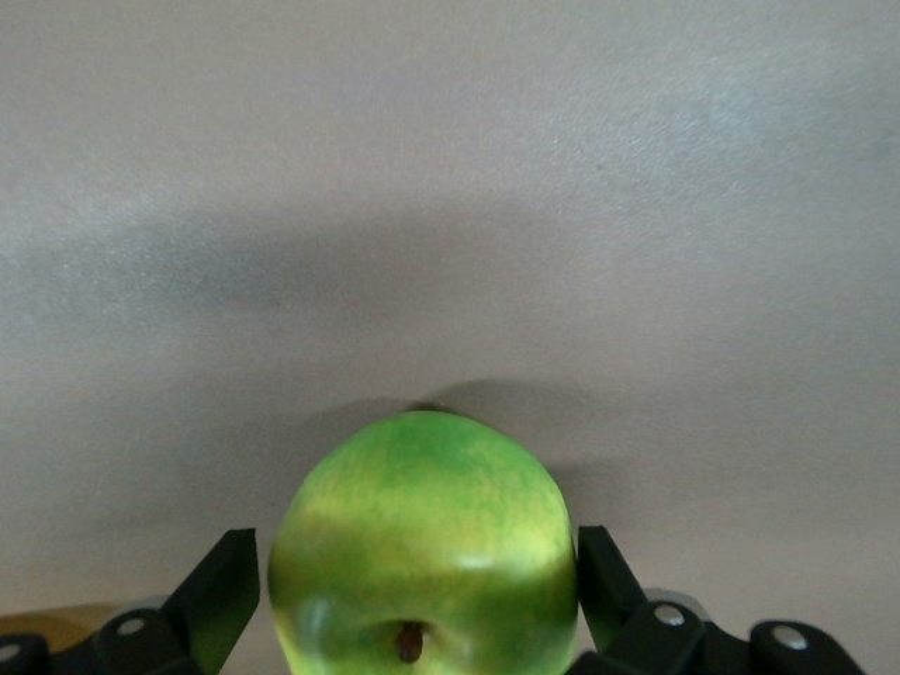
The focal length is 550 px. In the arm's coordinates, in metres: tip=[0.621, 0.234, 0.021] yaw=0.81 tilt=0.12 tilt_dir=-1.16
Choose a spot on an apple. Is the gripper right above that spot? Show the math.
Apple: pixel (422, 549)
Going straight down, the gripper lands at: (417, 537)
Gap right in the picture: about 0.006 m
Gap up in the picture: about 0.022 m (measured parallel to the ground, though from here the point appears below the landing spot)
Picture right, in the arm's axes = (cos(yaw), sin(yaw)) = (cos(0.81), sin(0.81)) = (0.689, 0.724)
Picture up, in the arm's axes = (-sin(yaw), cos(yaw)) = (-0.724, 0.689)
Move = gap right * picture right + gap up * picture up = 0.006 * (0.689, 0.724) + 0.022 * (-0.724, 0.689) = (-0.012, 0.020) m
Target = tip + move = (0.621, 0.234) + (-0.012, 0.020) = (0.609, 0.254) m
Length of the move = sqrt((-0.012)^2 + 0.020^2) = 0.023 m
Lined up (within 0.02 m)? 0.023 >= 0.02, so no
